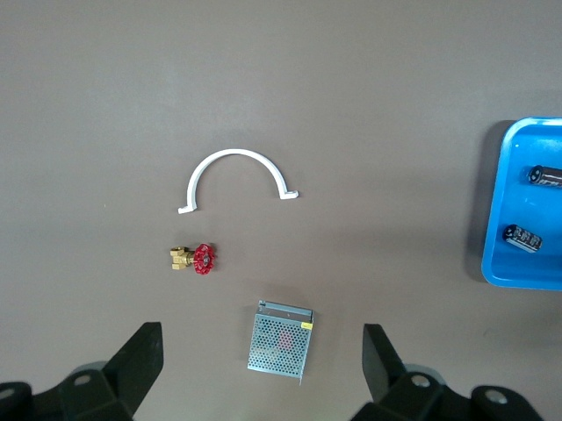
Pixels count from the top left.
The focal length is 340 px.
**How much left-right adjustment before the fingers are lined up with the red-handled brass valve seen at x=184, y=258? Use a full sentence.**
Taken left-right from the claw, the red-handled brass valve seen at x=184, y=258 is located 15.9 centimeters left.

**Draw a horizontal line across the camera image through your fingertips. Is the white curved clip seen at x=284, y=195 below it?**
No.

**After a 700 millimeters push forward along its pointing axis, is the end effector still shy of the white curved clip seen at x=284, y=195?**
no

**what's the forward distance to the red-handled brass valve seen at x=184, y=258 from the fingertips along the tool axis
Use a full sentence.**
Looking down the gripper's axis, the fingertips are behind the red-handled brass valve seen at x=184, y=258 by 41.3 centimeters.

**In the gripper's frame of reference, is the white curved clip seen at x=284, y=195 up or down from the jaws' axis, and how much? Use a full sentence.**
In gripper coordinates, the vertical correction needed to align with the white curved clip seen at x=284, y=195 is 5.9 centimeters up.

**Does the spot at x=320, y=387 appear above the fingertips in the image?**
No.

